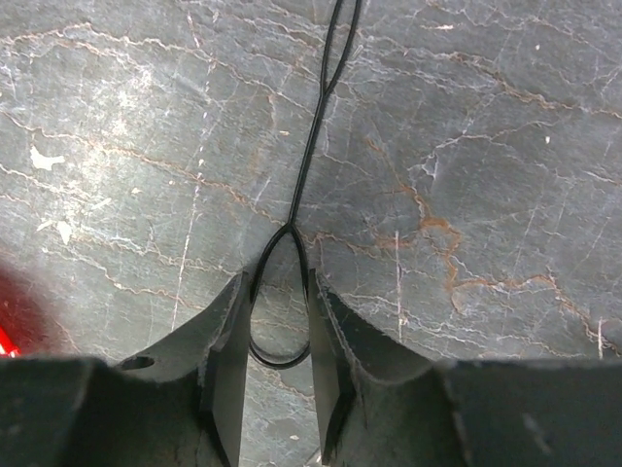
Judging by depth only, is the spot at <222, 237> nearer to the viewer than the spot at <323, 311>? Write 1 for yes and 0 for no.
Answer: 0
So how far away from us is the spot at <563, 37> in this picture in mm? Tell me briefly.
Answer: Around 133mm.
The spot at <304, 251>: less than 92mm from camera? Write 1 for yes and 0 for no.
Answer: 0
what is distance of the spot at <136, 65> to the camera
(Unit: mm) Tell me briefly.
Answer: I'd say 126mm.
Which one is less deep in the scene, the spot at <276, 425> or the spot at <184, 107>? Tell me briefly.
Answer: The spot at <184, 107>, I think.
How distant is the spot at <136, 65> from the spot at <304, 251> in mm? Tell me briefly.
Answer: About 81mm apart.
